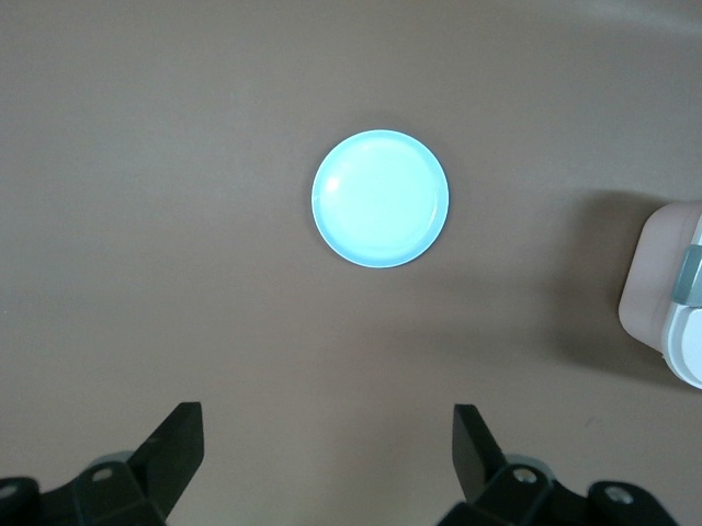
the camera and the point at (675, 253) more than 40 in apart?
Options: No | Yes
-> No
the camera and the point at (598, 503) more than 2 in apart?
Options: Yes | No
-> Yes
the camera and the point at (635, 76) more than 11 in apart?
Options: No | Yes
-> Yes
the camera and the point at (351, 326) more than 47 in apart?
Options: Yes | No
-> No
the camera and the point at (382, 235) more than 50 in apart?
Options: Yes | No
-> No
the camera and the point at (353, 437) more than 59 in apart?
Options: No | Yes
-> No
